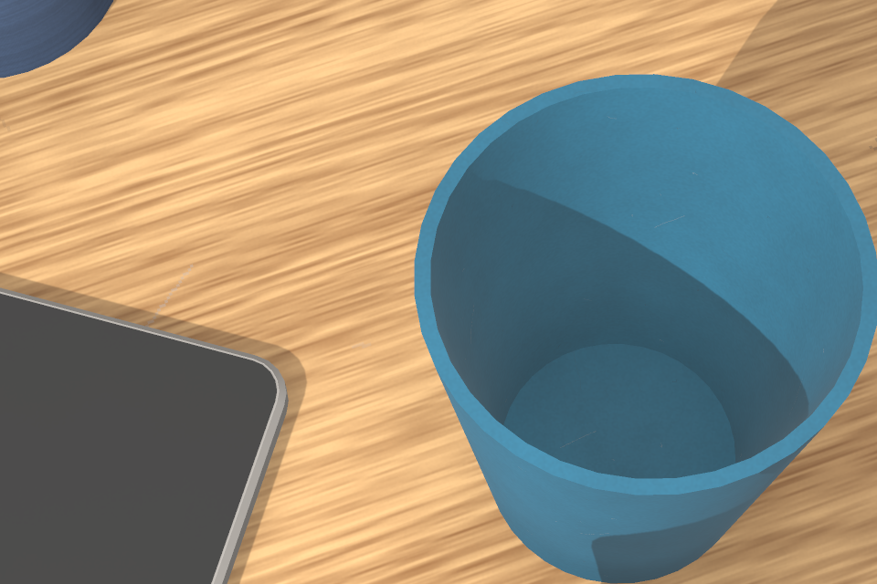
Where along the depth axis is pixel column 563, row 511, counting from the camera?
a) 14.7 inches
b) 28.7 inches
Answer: a
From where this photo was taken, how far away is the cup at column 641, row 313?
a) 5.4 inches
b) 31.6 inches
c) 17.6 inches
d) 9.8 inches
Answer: c
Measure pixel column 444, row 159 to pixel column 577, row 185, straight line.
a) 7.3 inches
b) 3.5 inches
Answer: b
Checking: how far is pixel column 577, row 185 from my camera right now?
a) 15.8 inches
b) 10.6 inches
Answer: a
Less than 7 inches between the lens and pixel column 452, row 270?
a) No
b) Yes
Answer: a
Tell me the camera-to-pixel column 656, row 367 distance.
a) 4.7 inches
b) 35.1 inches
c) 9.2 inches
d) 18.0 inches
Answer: d
